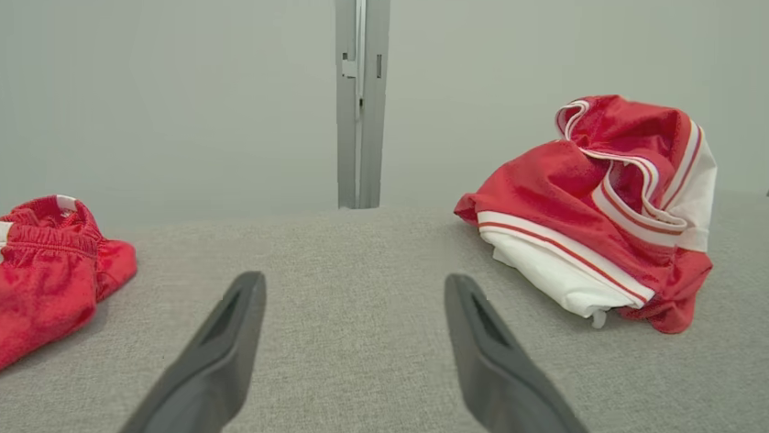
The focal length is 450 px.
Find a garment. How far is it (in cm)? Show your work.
Pixel: (590, 210)
Opposite edges: (536, 147), (708, 271)
Span in pixels = √((708 - 536)² + (271 - 147)²) = 212 px
True span ≈ 15.3 cm
Distance from the camera = focal length × true span / span in pixels = 450 × 15.3 / 212 = 32.5 cm
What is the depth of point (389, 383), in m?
0.26
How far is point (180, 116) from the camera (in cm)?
71.1
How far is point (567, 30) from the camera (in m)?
0.74
